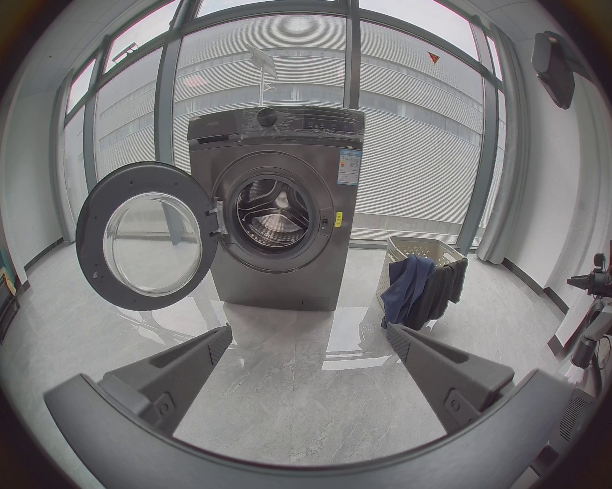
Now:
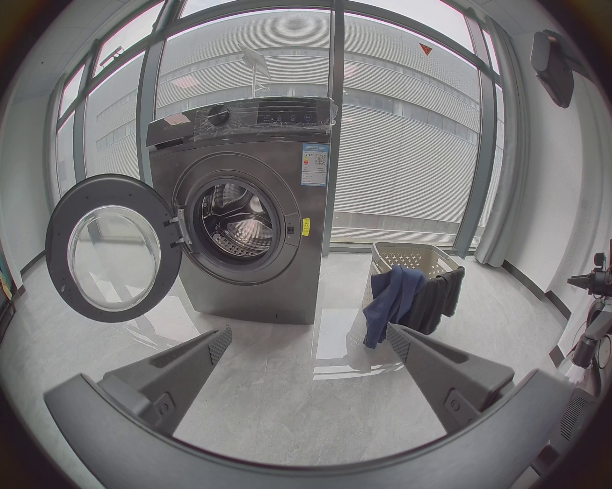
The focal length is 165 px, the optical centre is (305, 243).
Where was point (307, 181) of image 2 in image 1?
[342, 181]
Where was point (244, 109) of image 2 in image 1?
[291, 114]
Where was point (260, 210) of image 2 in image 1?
[286, 206]
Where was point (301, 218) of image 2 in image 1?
[335, 212]
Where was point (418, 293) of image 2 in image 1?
[429, 279]
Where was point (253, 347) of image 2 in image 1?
[281, 332]
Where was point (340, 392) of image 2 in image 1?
[364, 369]
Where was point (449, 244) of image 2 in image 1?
[452, 243]
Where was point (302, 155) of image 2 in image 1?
[340, 158]
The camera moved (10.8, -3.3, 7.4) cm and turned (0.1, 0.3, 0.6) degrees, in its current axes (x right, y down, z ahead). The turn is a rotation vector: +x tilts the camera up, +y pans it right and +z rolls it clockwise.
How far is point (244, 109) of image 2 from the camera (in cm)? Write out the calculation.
In image 1: (291, 114)
Lens distortion: too large to triangulate
Depth ~ 34.0 cm
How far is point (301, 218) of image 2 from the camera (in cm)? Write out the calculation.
In image 1: (335, 212)
Lens distortion: small
With the camera's turn undone = (335, 212) rotated by (-0.1, -0.3, -0.6) degrees = (334, 212)
Disparity in x = 334 - 301 = 33 px
Pixels from centre = 334 - 305 = 29 px
Depth = (focal length * move right - pixels from centre * move ahead) / disparity = (165 * 10.8 - 29 * 7.4) / 33 = (1782 - 214.6) / 33 = 1567.4 / 33 = 47.5 cm
